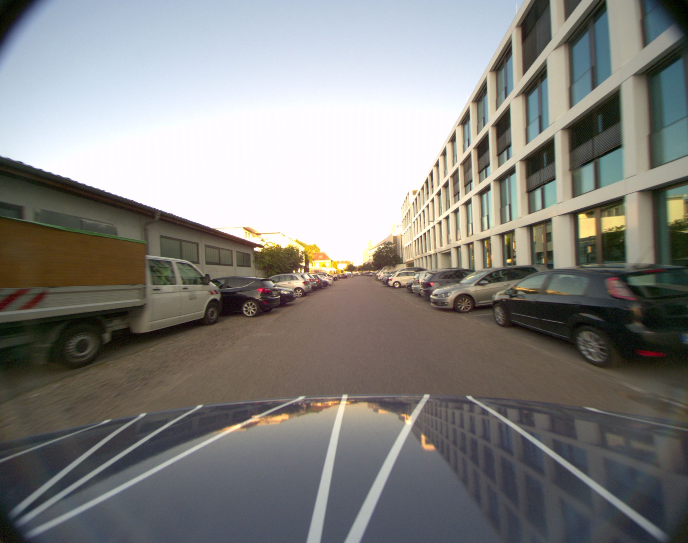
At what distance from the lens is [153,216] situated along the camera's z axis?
8.46 metres

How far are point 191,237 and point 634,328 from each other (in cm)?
1391

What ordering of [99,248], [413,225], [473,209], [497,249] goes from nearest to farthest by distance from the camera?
1. [99,248]
2. [497,249]
3. [473,209]
4. [413,225]

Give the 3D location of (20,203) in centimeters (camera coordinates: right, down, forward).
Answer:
(-721, -157, 536)

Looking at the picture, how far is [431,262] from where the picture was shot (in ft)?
111

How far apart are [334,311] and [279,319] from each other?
2373mm

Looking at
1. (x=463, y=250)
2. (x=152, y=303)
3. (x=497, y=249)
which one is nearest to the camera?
(x=152, y=303)

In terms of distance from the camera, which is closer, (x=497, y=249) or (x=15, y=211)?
(x=15, y=211)

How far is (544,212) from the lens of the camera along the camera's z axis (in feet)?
35.3

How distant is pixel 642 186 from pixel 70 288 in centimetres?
1326

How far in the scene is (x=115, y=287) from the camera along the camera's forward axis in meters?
4.27

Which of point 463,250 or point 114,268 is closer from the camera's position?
point 114,268

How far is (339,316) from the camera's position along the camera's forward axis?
9.05 metres

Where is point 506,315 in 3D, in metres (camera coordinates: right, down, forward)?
(3.89, 1.00, 5.82)

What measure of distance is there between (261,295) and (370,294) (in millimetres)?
9912

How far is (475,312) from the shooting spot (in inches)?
343

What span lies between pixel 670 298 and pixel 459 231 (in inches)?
807

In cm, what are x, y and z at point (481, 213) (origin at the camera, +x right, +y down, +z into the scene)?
(996, -448, 1767)

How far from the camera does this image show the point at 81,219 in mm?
6600

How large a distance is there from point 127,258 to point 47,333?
1629 millimetres

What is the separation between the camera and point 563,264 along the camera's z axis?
9.91 m

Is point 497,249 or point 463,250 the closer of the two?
point 497,249

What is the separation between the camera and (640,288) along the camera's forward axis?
348 cm
